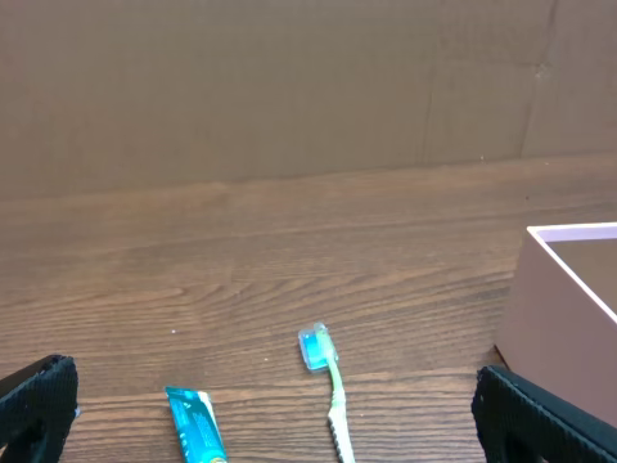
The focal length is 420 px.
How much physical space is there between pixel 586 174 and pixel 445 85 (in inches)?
8.70

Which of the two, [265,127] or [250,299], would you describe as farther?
[265,127]

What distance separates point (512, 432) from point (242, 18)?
522 mm

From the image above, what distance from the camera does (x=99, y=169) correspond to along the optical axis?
0.57 metres

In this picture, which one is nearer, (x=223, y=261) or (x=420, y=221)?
(x=223, y=261)

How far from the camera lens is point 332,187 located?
576 mm

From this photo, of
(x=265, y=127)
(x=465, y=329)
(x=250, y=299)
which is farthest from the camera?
(x=265, y=127)

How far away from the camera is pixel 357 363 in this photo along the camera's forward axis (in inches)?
12.24

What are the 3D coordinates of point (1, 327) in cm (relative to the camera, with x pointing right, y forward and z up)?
(-27.3, 34.7, -8.5)

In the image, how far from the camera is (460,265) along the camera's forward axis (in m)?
0.41

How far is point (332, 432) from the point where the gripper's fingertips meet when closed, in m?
0.19

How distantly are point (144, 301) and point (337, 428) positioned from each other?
21.3 centimetres

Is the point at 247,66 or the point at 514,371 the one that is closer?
the point at 514,371

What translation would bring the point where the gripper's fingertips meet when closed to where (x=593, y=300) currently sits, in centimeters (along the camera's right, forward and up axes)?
(14.7, 12.0, 0.0)

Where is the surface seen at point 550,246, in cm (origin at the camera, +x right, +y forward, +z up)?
(15.1, 27.3, -0.9)

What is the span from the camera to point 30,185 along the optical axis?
572 mm

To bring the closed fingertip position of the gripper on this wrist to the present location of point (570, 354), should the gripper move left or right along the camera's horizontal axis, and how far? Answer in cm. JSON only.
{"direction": "right", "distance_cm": 14.8}

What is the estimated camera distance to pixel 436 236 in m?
0.46

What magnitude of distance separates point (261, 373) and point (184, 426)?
0.07m

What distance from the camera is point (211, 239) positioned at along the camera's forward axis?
468 millimetres

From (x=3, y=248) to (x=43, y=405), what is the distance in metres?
0.50

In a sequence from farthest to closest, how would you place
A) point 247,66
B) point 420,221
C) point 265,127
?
1. point 265,127
2. point 247,66
3. point 420,221

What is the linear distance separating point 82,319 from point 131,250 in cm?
11.4

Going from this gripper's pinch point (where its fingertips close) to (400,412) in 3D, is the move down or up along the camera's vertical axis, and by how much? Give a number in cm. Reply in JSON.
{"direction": "down", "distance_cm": 8.3}

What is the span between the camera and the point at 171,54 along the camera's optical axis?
508 millimetres

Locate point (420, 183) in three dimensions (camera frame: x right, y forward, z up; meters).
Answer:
(0.150, 0.578, 0.065)

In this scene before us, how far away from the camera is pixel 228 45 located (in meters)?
0.51
